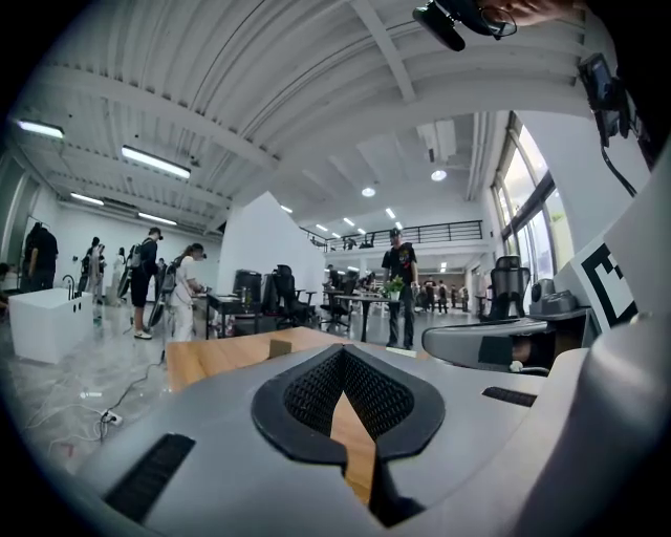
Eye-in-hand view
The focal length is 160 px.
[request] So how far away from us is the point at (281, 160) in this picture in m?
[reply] The distance from the camera to the point at (281, 160) is 1.93 meters.
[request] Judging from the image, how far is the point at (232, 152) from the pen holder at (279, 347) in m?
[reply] The segment joining the point at (232, 152) and the pen holder at (279, 347) has a length of 2.66 meters.
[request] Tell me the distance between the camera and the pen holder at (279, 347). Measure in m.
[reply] The range from the camera to the pen holder at (279, 347) is 0.49 meters.
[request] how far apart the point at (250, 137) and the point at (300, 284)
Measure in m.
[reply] Taking depth into account, the point at (250, 137) and the point at (300, 284) are 4.22 meters apart.
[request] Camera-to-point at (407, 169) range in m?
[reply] The estimated depth of the point at (407, 169) from the camera is 5.27 meters.
